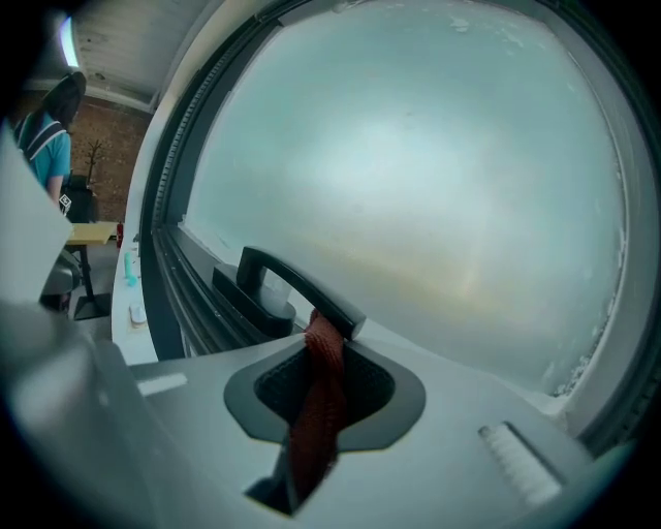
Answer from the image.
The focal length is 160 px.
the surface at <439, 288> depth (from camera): 97 mm
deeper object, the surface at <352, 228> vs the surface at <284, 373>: the surface at <352, 228>
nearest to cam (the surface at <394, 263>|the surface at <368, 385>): the surface at <368, 385>
